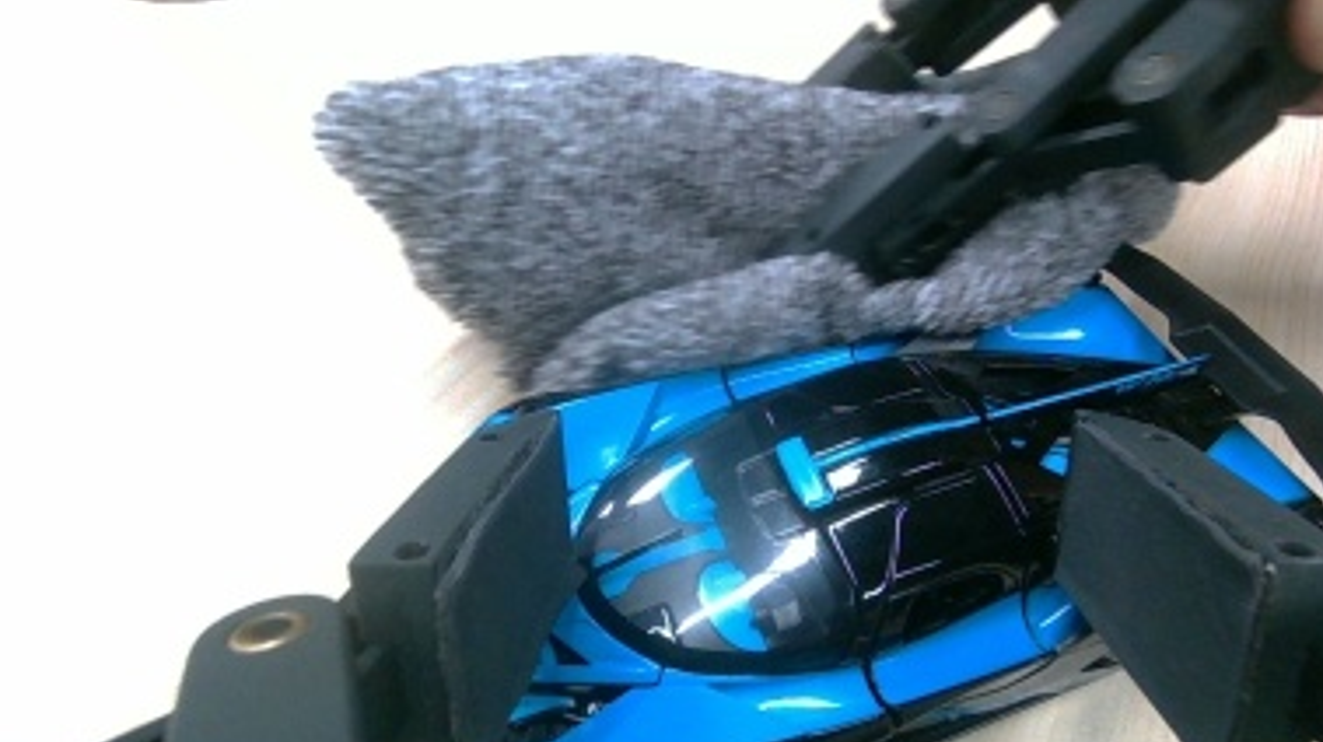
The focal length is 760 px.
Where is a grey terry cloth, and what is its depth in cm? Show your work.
Position in the image: (589, 183)
Edges: (737, 79), (764, 354)
Size in pixels = sqrt((764 - 737)^2 + (354 - 79)^2) = 276 px
True size: about 4.7 cm
Distance = focal length * true size / size in pixels = 760 * 4.7 / 276 = 12.9 cm
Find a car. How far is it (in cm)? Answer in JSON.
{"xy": [820, 614], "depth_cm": 9.5}
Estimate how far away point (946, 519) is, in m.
0.100
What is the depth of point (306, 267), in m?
0.172
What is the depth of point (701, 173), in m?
0.125
